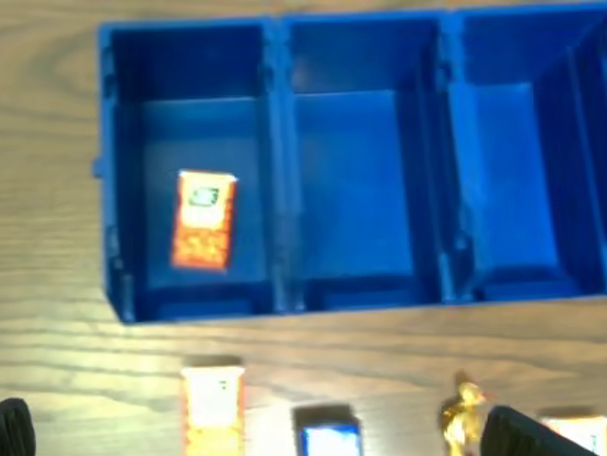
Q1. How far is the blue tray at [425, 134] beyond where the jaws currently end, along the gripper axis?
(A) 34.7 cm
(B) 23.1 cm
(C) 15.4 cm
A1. B

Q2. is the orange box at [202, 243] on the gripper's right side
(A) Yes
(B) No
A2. B

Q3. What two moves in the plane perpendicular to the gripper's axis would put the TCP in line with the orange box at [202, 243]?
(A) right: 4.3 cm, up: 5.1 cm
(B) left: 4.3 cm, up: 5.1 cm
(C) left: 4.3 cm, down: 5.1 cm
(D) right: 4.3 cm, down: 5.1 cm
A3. C

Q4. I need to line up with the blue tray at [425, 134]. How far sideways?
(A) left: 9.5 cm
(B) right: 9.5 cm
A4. B

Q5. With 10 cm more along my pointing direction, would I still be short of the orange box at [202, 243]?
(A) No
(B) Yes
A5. B

